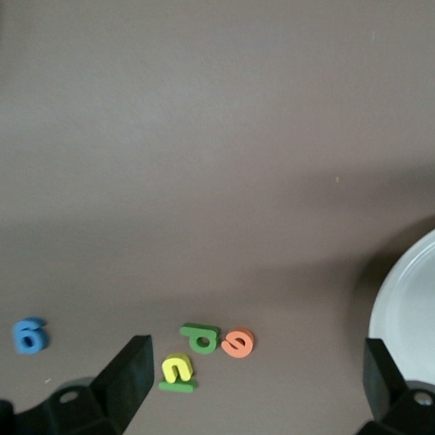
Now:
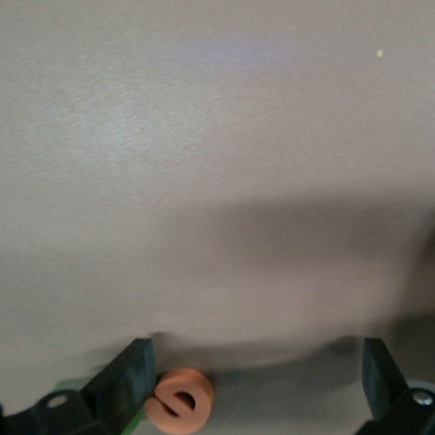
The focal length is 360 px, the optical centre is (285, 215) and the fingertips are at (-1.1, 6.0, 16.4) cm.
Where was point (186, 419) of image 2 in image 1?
[241, 350]
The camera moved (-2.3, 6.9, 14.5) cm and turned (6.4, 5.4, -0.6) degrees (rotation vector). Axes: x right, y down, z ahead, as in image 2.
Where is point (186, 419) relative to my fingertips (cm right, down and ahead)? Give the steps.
Same point in image 1: (241, 350)
Lens distortion: small, but the parallax is too slight for a reliable depth
Depth by eye ≈ 14.5 cm
Right of the camera = (x − centre x) × depth ÷ focal length = (186 − 285) × 14.5 ÷ 360 = -4.0 cm
Down from the camera = (y − centre y) × depth ÷ focal length = (419 − 215) × 14.5 ÷ 360 = 8.2 cm
From the fingertips = (right, down, depth) − fingertips = (-4.0, 8.2, 14.5) − (-1.1, 6.0, 16.4) = (-2.9, 2.2, -1.9) cm
Is that point where the fingertips would close? no
